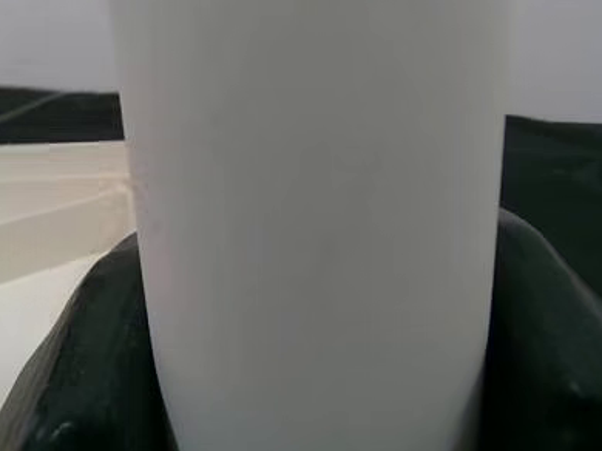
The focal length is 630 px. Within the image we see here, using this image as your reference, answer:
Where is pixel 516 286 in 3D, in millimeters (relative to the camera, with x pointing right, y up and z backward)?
(22, -6, -66)

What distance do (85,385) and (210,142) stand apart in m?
0.025

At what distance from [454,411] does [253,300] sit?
2.4 cm

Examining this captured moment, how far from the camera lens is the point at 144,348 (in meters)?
0.065

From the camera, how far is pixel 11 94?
758 mm

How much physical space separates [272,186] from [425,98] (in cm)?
1.6

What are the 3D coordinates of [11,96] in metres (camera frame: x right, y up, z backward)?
(-0.368, 0.164, -0.757)

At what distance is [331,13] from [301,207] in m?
0.017

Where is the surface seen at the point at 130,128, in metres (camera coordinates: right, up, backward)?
(-0.017, 0.009, -0.059)

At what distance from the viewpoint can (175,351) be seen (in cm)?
6.3

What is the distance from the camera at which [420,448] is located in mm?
63

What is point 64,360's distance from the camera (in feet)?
0.198

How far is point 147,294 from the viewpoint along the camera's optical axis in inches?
2.54

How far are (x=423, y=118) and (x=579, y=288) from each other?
0.98 inches

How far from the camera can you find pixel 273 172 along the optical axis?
0.180 ft

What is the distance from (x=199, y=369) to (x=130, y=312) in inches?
0.42

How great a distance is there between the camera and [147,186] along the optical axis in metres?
0.059

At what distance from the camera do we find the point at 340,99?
0.175 ft
